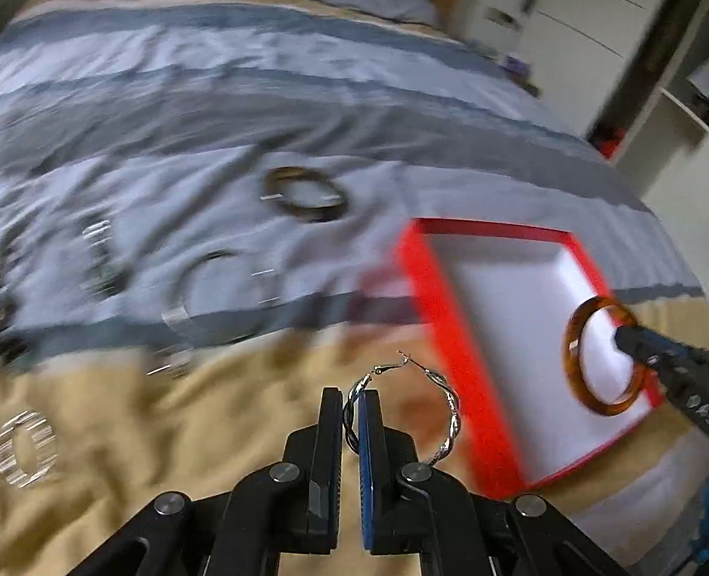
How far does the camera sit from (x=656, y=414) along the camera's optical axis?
27.5 cm

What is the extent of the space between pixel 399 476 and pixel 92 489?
0.543 feet

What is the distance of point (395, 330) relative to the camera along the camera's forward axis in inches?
9.87

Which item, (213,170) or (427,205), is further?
(427,205)

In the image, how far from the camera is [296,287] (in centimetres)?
24.6

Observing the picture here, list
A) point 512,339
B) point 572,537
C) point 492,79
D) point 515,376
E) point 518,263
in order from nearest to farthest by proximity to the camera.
point 572,537 < point 515,376 < point 512,339 < point 518,263 < point 492,79

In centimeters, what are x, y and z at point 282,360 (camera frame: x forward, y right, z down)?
(21.0, -4.2, 4.2)

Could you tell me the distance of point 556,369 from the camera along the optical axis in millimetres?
276

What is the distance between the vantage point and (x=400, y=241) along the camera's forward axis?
0.949 feet

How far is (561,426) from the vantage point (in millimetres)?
242

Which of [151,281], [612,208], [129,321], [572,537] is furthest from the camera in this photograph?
[612,208]

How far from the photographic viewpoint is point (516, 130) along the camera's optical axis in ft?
1.995

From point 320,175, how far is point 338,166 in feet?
0.094

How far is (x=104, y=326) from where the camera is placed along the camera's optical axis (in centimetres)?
19.3

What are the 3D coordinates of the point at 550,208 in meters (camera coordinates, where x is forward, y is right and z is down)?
(0.432, 0.258, -0.107)

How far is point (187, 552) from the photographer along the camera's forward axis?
1.92 inches

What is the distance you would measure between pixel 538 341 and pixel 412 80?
561 millimetres

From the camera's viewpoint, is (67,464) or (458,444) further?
(458,444)

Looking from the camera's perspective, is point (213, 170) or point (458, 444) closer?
point (458, 444)

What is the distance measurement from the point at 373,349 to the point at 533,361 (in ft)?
0.468

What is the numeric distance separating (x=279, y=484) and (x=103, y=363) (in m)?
0.170

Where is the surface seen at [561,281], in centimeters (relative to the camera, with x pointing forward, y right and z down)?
(35.1, 22.1, -0.9)

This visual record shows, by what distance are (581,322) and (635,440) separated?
0.170 metres
